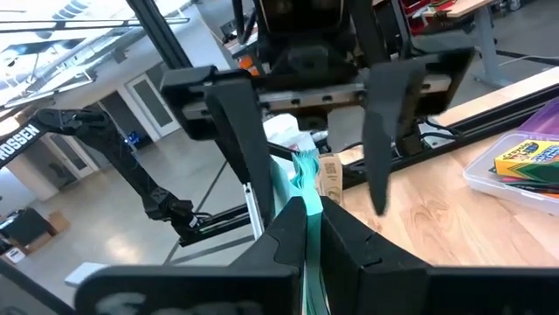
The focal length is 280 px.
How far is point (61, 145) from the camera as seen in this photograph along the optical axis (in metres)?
4.973

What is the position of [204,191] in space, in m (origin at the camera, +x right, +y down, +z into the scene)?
(-0.869, 0.365, 3.235)

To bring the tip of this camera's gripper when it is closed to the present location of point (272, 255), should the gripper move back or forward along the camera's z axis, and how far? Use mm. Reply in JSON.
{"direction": "back", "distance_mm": 47}

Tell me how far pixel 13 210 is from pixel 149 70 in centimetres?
313.8

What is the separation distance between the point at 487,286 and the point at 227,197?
2956 millimetres

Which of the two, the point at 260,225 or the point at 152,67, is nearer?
the point at 260,225

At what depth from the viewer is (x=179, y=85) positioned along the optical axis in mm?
164

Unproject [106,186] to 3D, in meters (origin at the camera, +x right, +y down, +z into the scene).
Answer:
(-3.158, 0.500, 5.099)

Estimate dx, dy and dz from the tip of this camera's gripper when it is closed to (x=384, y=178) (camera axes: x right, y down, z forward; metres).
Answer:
(0.040, -0.009, 0.027)

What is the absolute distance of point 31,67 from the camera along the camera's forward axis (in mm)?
4333

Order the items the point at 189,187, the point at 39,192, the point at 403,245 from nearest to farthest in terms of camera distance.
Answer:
the point at 403,245 < the point at 189,187 < the point at 39,192

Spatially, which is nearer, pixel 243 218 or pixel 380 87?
pixel 380 87

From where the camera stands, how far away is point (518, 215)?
392 millimetres

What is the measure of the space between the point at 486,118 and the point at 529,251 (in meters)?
0.330

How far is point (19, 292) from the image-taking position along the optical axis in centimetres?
122.4

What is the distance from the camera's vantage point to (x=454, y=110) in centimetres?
69.1

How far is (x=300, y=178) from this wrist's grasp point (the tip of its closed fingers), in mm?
13

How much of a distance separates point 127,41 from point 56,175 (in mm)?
2691

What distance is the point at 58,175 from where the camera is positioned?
16.400ft

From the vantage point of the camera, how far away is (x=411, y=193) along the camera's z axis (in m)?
0.530

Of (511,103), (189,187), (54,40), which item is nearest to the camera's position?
(511,103)

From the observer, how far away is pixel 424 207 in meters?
0.485

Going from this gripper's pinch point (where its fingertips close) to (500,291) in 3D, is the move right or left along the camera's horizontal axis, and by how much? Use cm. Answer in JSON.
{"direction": "right", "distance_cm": 1.7}

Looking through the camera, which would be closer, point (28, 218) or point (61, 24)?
point (61, 24)

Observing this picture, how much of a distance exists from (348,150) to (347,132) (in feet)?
7.160

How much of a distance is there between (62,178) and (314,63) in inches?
246.52

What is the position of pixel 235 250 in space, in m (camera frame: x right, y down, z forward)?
(-0.337, 0.679, 2.100)
